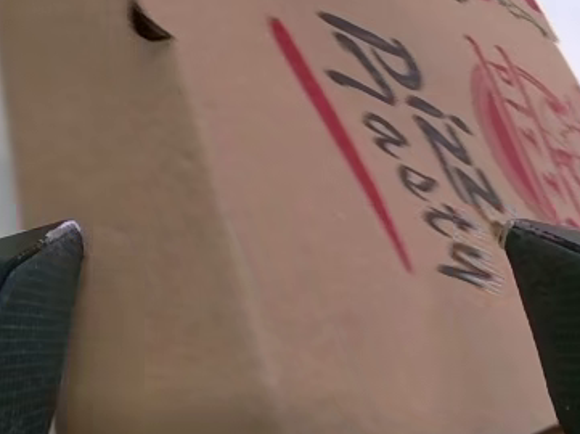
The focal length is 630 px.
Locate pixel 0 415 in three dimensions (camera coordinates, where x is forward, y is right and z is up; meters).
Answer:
(0.068, -0.032, -0.022)

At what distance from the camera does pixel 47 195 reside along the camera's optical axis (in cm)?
10.7

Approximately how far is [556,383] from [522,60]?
0.470ft

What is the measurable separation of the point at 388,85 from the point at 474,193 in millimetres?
32

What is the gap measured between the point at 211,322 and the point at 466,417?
51 millimetres

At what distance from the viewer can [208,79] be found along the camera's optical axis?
103 mm

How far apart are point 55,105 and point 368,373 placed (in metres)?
0.071

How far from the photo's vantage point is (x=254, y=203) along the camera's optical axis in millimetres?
97

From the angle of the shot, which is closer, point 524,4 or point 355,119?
point 355,119

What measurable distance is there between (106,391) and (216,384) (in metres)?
0.018

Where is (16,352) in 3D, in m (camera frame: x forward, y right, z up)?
(0.072, -0.032, -0.016)

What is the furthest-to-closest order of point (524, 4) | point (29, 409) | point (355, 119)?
point (524, 4), point (355, 119), point (29, 409)

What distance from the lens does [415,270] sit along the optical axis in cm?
11.8

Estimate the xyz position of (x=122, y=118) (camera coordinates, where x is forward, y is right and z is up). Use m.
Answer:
(0.102, -0.028, 0.016)

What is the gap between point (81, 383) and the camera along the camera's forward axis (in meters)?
0.094

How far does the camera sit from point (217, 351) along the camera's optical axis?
0.087 m

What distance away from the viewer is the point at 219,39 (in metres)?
0.110

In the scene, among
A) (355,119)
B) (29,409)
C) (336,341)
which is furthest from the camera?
(355,119)

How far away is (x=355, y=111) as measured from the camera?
13.0 centimetres

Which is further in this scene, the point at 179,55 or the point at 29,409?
the point at 179,55

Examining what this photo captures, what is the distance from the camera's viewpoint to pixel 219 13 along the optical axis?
0.113 meters

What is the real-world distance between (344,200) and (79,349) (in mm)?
51

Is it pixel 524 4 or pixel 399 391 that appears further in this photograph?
pixel 524 4
